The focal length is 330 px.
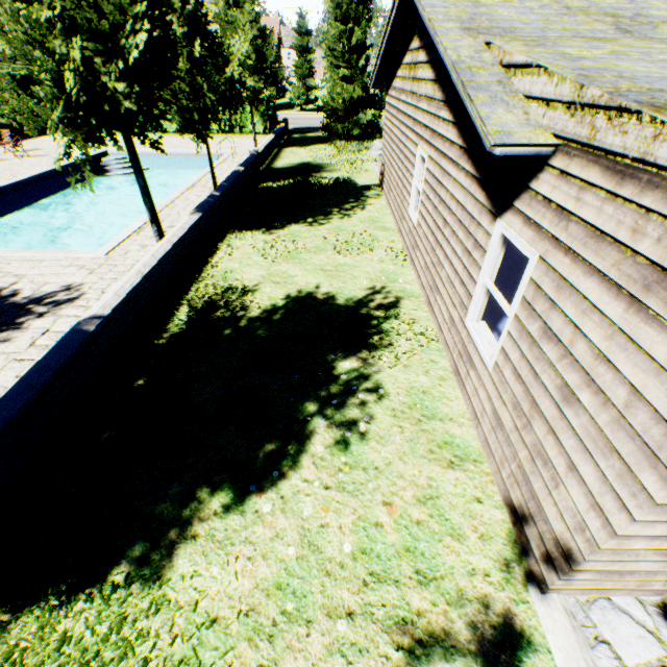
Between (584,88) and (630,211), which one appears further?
(584,88)

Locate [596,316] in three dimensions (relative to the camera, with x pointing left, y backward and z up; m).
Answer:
(-2.01, -2.55, 0.13)

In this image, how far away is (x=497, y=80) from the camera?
12.2ft

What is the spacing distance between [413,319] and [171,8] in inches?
467

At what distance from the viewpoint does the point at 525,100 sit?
3.43 meters

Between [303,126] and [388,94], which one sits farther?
[303,126]

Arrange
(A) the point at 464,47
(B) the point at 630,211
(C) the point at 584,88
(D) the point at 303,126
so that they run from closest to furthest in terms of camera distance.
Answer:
1. (B) the point at 630,211
2. (C) the point at 584,88
3. (A) the point at 464,47
4. (D) the point at 303,126

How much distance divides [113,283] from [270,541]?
277 inches

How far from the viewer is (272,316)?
6.85 meters

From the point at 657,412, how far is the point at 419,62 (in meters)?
9.19

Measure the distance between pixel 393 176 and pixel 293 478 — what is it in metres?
10.5

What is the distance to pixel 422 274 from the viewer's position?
24.7ft

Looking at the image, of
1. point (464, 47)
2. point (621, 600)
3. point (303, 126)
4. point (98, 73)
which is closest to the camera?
point (621, 600)

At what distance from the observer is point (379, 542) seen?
3.58m

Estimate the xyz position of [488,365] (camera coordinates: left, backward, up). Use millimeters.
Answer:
(-1989, -4285, -408)

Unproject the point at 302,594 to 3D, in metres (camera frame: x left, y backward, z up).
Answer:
(0.30, -3.21, -2.52)

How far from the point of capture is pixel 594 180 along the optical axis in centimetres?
259

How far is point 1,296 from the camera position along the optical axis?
732 centimetres

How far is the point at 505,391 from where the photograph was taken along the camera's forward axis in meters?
3.87

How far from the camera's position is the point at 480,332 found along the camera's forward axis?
15.5ft

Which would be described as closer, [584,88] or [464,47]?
[584,88]

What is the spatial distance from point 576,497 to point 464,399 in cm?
237

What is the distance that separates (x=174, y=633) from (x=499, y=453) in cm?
377
